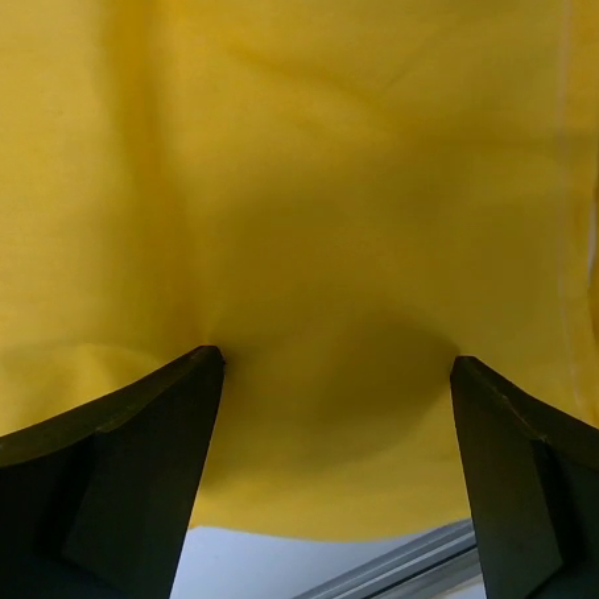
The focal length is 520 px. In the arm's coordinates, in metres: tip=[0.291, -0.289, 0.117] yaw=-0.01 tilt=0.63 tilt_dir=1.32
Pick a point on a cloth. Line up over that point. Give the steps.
Cloth: pixel (347, 185)
Spot straight below the gripper: (330, 350)
Offset right in the image ≈ 0.004 m
Offset up in the image ≈ 0.050 m
Image right, in the arm's axes = (cos(yaw), sin(yaw)) = (cos(-0.01), sin(-0.01)) = (1.000, -0.010)
Image up, in the arm's axes = (-sin(yaw), cos(yaw)) = (0.010, 1.000)
Move = offset right × image right + offset up × image up = 0.004 × (1.000, -0.010) + 0.050 × (0.010, 1.000) = (0.005, 0.050) m
Goal = tip + move = (0.291, -0.289) + (0.005, 0.050) = (0.296, -0.239) m
Length of the move = √(0.005² + 0.050²) = 0.050 m
Lined up before the move (within 0.02 m)? 0.050 ≥ 0.02, so no
